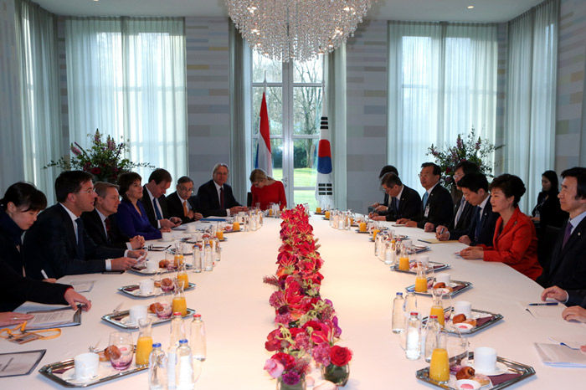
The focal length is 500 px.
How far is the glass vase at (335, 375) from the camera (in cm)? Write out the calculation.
Edge pixels: (322, 375), (349, 375)
Actual size ≈ 8.3 cm
Apparent size = 349 − 322 = 27 px
Depth = focal length × actual size / apparent size = 500 × 8.3 / 27 = 153.7 cm
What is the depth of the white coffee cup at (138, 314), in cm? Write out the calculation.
Edge pixels: (138, 305), (138, 325)
Actual size ≈ 8.5 cm
Apparent size = 325 − 305 = 20 px
Depth = focal length × actual size / apparent size = 500 × 8.5 / 20 = 212.5 cm
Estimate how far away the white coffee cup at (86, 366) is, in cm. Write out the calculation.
Edge pixels: (86, 352), (86, 380)
Actual size ≈ 9.1 cm
Apparent size = 380 − 352 = 28 px
Depth = focal length × actual size / apparent size = 500 × 9.1 / 28 = 162.5 cm
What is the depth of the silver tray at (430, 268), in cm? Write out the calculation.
Edge pixels: (391, 270), (449, 265)
Actual size ≈ 37.7 cm
Apparent size = √((449 − 391)² + (270 − 265)²) = 58 px
Depth = focal length × actual size / apparent size = 500 × 37.7 / 58 = 325.0 cm
